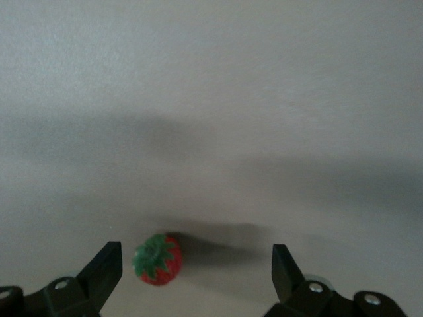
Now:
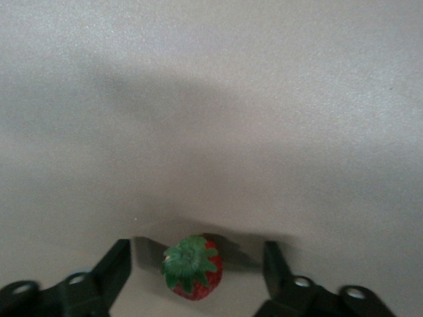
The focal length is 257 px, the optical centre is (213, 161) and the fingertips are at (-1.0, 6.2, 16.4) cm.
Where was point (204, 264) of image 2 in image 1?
[164, 255]
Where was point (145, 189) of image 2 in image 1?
[118, 200]
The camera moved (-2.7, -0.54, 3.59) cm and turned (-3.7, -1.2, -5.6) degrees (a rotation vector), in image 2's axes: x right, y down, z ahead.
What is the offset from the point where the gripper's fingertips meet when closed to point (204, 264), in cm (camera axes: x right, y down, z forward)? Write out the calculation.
In image 1: (164, 255)
Lens distortion: small
Without the rotation = (164, 255) rotated by (3.7, 1.2, 5.6) degrees = (163, 231)
Parallax in x = 163 - 204 = -41 px
Pixels from centre = 163 - 213 = -50 px
Depth = (focal length · move right - pixels from centre · move ahead) / parallax = (257 · (-2.7) - (-50) · 3.59) / (-41) = (-693.9 - (-179.5)) / (-41) = -514.4 / (-41) = 12.5 cm
Right of the camera = (x - centre x) · depth / focal length = (204 - 213) · 12.5 / 257 = -0.4 cm
Down from the camera = (y - centre y) · depth / focal length = (264 - 161) · 12.5 / 257 = 5.0 cm
From the fingertips = (right, down, depth) - fingertips = (-0.4, 5.0, 12.5) - (-1.0, 6.2, 16.4) = (0.6, -1.2, -3.9) cm
Would the fingertips close on that exact spot? maybe
